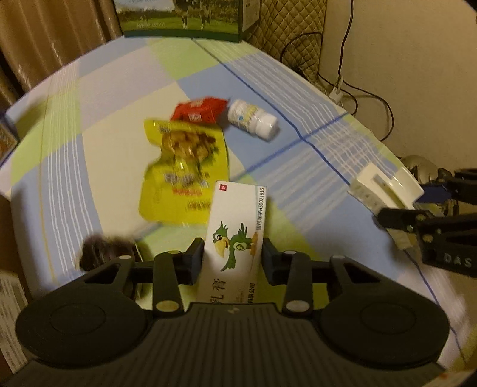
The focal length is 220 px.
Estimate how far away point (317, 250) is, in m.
0.171
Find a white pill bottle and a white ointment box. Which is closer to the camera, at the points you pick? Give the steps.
White pill bottle: at (253, 121), depth ≈ 20.6 cm
White ointment box: at (237, 235), depth ≈ 13.5 cm
Comparison: 13.5 < 20.6
Closer to the camera: white ointment box
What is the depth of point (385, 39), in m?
0.429
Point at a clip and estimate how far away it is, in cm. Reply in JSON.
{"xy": [385, 187], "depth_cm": 16.9}
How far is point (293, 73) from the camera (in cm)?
28.3
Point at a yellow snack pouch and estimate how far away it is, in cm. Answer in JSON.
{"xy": [185, 167], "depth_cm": 18.5}
